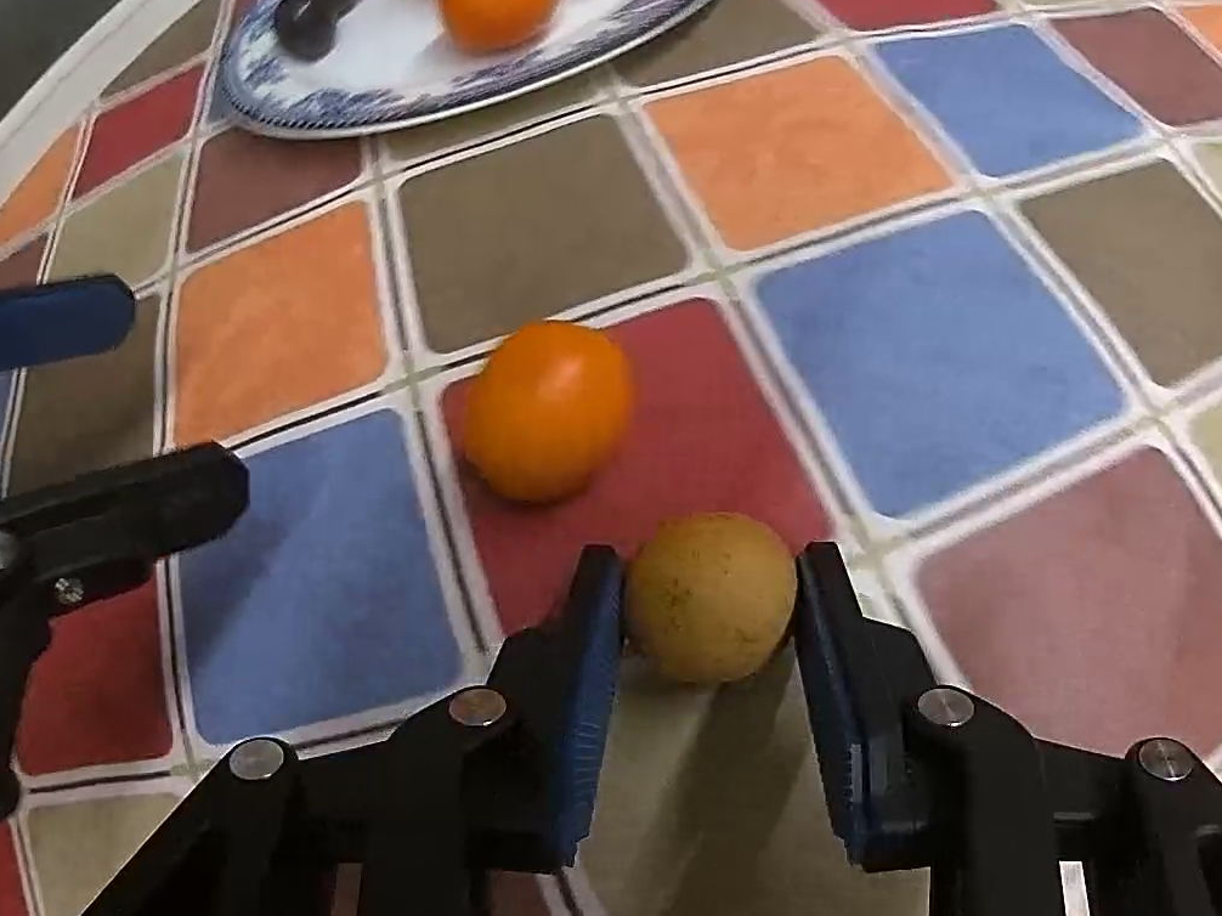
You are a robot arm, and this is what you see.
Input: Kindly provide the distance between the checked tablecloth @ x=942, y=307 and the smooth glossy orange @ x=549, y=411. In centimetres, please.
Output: around 9.1 centimeters
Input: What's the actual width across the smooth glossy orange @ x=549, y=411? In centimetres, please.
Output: around 3.5 centimeters
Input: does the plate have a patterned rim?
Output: yep, its rim has a blue pattern on it.
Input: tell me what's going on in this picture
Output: a black gripper is holding a round, brownish-yellow object over a table covered in a colourful checked pattern. a shiny orange fruit sits just beyond it, and a blue and white plate at the back holds another orange item and something dark. part of another black gripper shows at the left edge.
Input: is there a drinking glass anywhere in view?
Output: no, there's no drinking glass in view.
